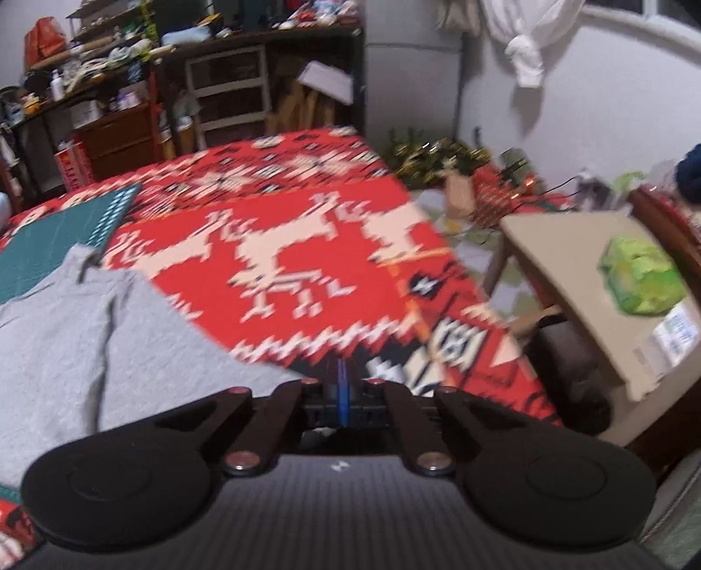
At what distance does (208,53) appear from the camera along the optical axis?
4.442 ft

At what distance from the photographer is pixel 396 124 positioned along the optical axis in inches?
59.56

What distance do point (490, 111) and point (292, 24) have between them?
1.052 meters

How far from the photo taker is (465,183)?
4.210 feet

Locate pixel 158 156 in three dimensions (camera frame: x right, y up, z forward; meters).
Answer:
(-0.950, 0.690, 1.436)

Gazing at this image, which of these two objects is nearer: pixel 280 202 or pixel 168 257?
pixel 168 257

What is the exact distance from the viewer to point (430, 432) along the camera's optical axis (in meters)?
0.065

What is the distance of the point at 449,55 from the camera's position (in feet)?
4.166

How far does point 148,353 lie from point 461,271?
0.240 m

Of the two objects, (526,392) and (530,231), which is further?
(530,231)

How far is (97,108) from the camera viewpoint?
1246 millimetres

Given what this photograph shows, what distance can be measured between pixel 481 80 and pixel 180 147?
157.6 centimetres

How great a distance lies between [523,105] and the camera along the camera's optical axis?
109.1 centimetres

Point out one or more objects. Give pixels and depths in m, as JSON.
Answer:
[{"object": "beige box", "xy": [569, 272], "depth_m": 0.339}]

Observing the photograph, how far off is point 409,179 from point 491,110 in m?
0.590

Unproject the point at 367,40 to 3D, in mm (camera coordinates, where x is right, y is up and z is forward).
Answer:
(134, 1138, 1184)

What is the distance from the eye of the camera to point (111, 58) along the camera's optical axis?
1.060 meters

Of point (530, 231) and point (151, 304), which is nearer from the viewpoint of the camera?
point (151, 304)
